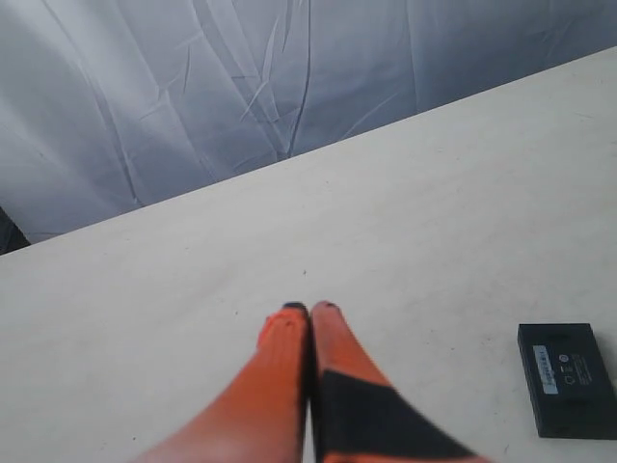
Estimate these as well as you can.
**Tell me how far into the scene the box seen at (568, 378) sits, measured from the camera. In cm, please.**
35.4cm

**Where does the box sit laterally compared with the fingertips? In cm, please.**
right: 19.1cm

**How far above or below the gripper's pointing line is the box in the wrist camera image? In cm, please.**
down: 16.8cm

